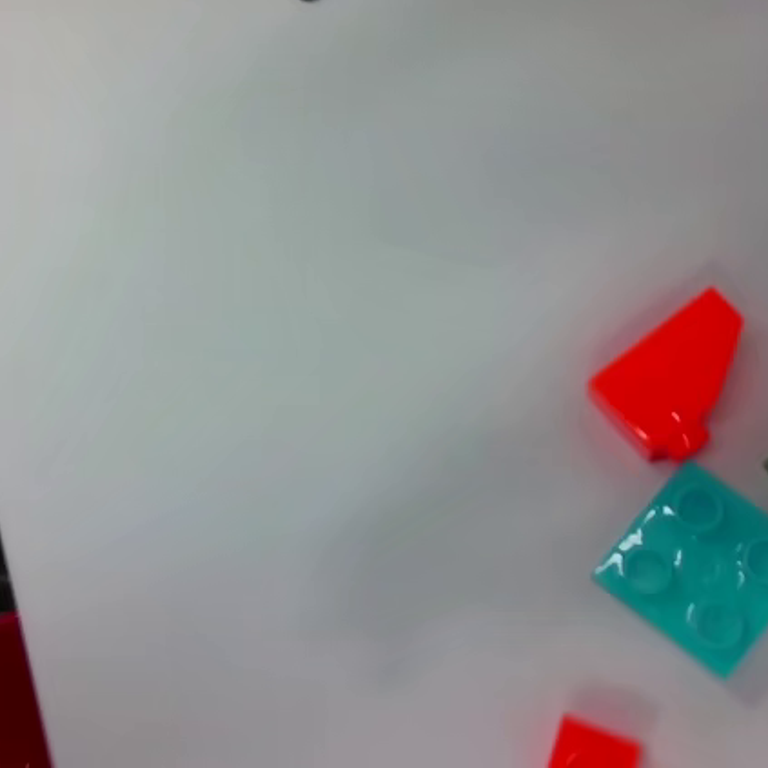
**What width must the gripper clear to close on the red wedge @ <661, 376>? In mm, please.**
19 millimetres

**The length of the red wedge @ <661, 376> is what? In mm, please.**
29 millimetres

**Straight-line distance, the red wedge @ <661, 376> to the teal block @ <705, 567>? In mm, please.**
37 millimetres

**camera to the red wedge @ <661, 376> distance pls
In mm, please.**
218 millimetres

